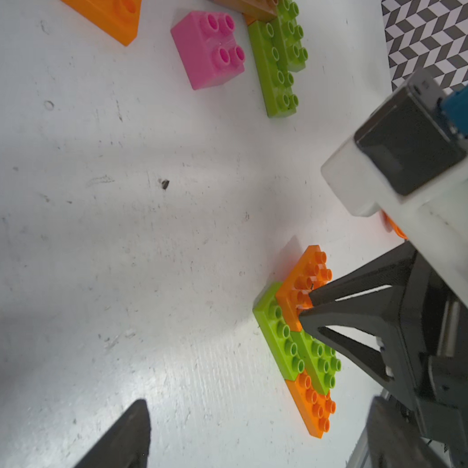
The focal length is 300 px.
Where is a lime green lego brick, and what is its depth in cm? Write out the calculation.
Position in the image: (268, 310)
Edge pixels: (266, 293), (290, 380)
Span in the image = √((290 - 266)² + (380 - 293)²) = 90 px
Physical span ≈ 6.3 cm
Distance from the camera = focal length × physical span / span in the image = 300 × 6.3 / 90 = 21.0 cm
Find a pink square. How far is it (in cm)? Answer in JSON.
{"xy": [211, 54], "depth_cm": 16.8}
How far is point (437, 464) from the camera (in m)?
0.065
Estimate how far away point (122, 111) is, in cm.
14.4
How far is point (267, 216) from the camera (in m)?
0.230
